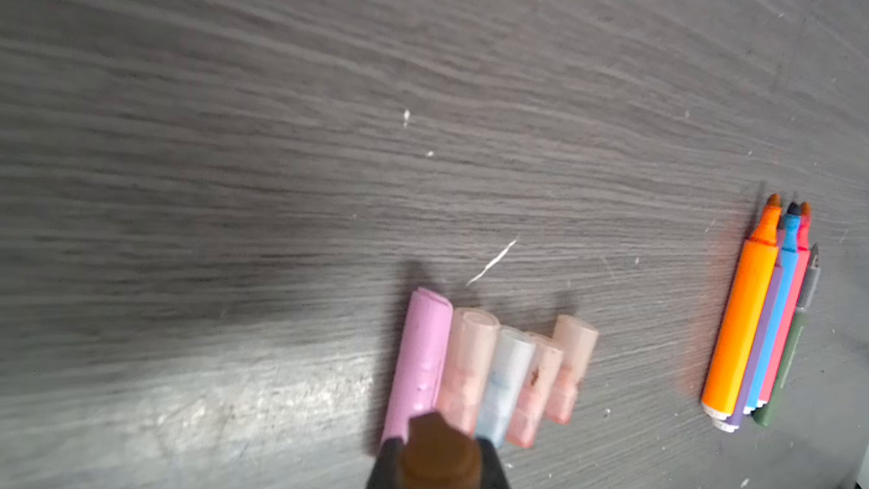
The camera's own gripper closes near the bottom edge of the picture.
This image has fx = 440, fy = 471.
### What lateral correction lines the TCP up with the pink cap near <575, 337>?
5.6 cm to the right

### Do you need to move left to be aligned with the green pen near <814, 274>?
no

### How far away along the pointing direction is the pink cap near <575, 337> from the gripper fingertips?
6.7 cm

### tcp to the green pen along the approach axis, how far
17.9 cm

